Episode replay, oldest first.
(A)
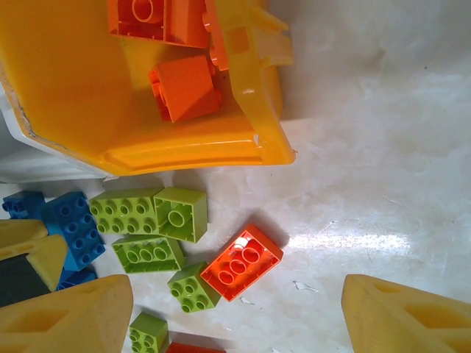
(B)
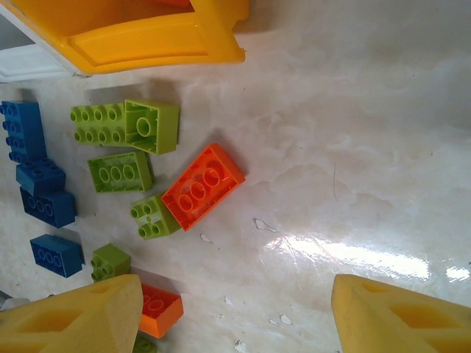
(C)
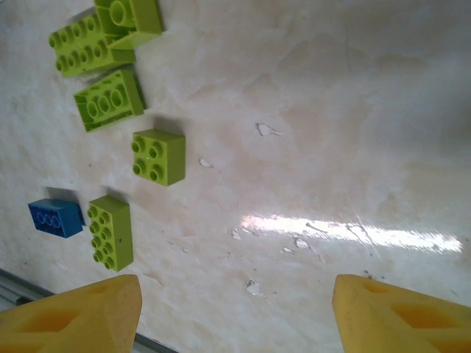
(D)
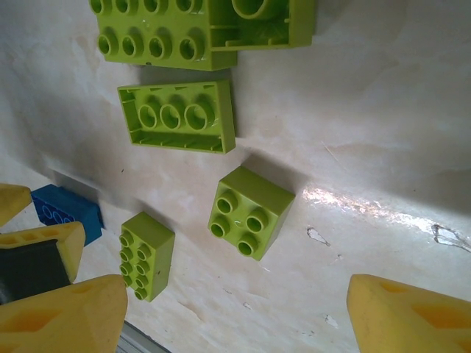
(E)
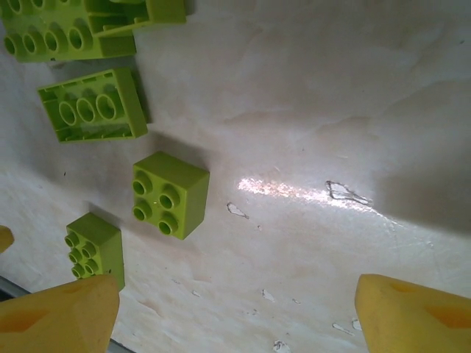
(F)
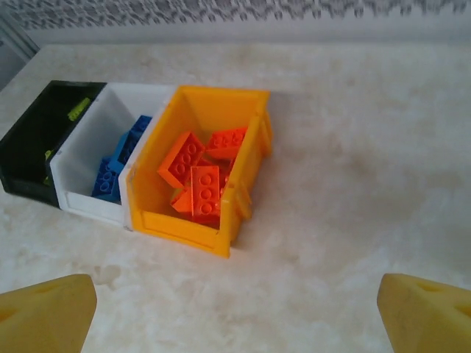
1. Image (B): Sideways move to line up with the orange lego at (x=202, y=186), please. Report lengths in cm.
Around 2.2 centimeters to the left.
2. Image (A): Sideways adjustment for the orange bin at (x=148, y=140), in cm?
Just about 4.9 centimeters to the left.
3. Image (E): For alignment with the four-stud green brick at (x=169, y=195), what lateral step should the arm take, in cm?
Looks like 2.9 centimeters to the left.
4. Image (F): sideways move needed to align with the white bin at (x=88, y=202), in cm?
Roughly 17.9 centimeters to the left for the white bin at (x=88, y=202).
